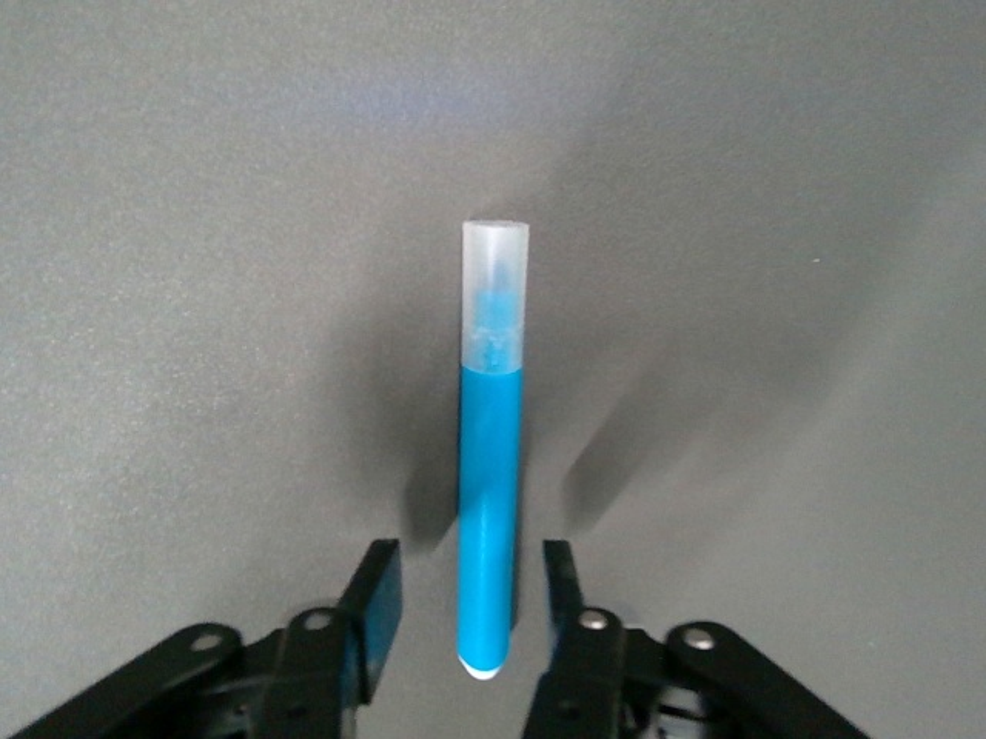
How wide does the hand have to open to take the blue marker?
About 0.016 meters.
Let me know the depth of the blue marker.
About 0.155 meters.
